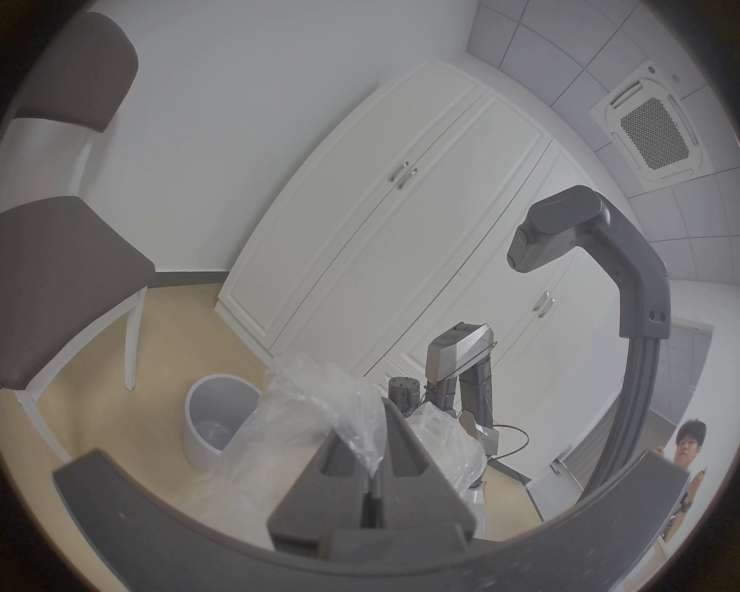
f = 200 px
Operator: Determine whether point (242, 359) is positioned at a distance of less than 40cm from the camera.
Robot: No
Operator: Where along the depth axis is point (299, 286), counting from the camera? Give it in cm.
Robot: 80.7cm
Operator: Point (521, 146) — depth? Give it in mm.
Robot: 613mm
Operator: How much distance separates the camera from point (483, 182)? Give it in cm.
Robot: 66.7cm
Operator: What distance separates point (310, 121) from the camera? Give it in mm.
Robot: 771mm
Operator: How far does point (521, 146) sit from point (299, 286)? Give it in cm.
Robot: 116.6cm
